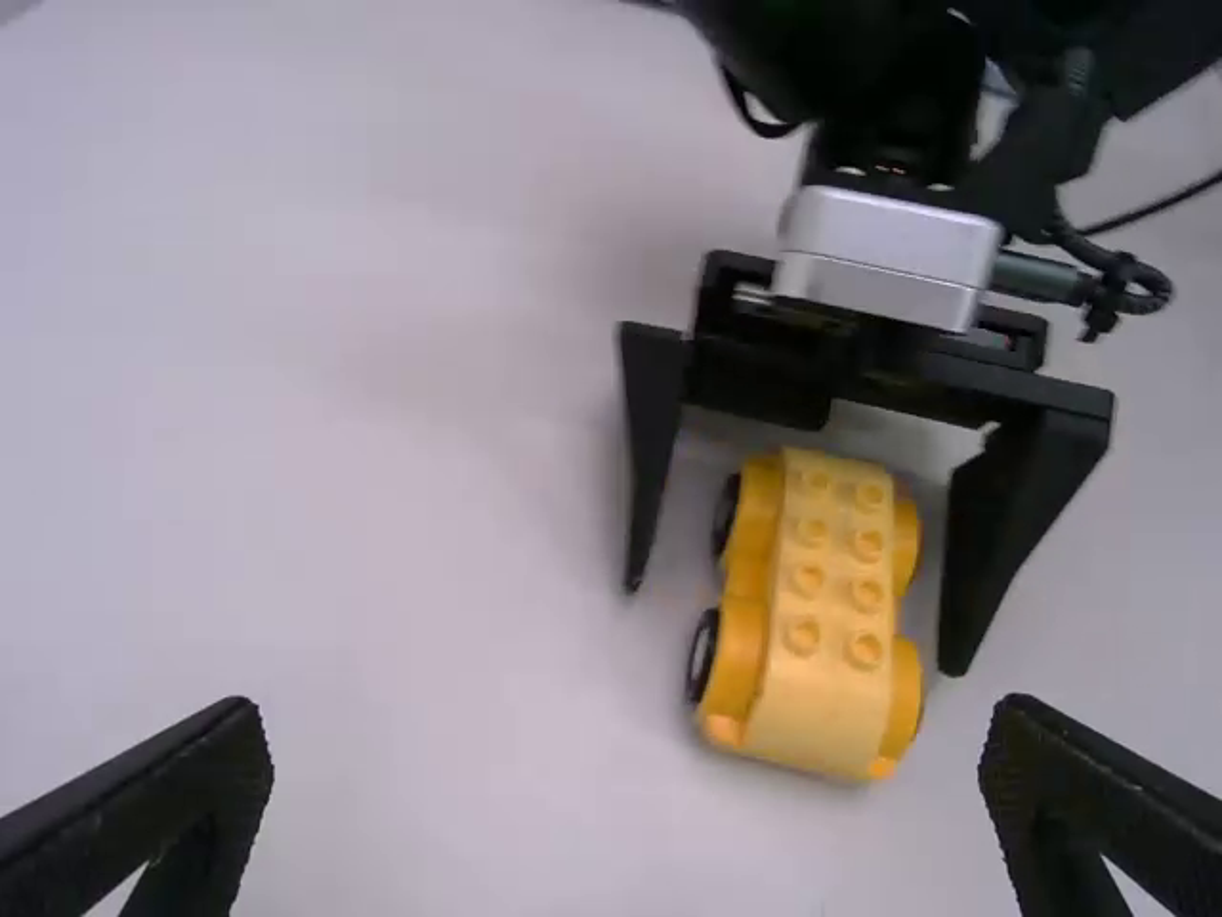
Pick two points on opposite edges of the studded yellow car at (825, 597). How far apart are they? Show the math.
Real span ≈ 9.0 cm
Edges: (787, 768), (856, 460)
Span in the image = √((856 - 787)² + (768 - 460)²) = 316 px
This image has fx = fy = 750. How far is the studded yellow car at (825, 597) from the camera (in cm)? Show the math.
Depth = focal length × real span / span in the image = 750 × 9.0 / 316 = 21.4 cm
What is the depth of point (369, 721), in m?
0.203
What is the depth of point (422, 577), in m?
0.229
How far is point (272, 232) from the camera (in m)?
0.304
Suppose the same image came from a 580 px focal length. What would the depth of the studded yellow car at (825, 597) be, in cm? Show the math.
Depth = focal length × real span / span in the image = 580 × 9.0 / 316 = 16.5 cm
